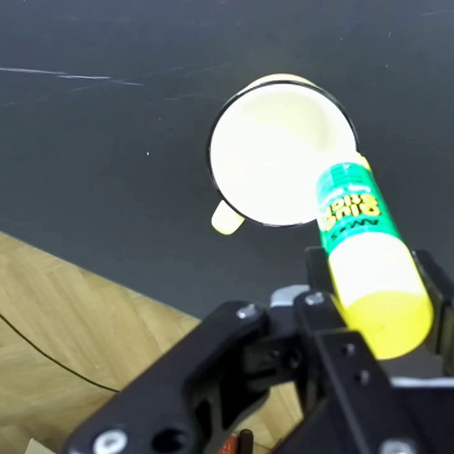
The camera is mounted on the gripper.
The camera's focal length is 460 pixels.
**Question:** Set the gripper width for the glue stick at pixel [384, 301]: how wide is it? I need it in centimetres. Digits only.
**Answer:** 2.7

**Question:** So which is further, the glue stick at pixel [384, 301] or the cup at pixel [258, 185]?
**Answer:** cup

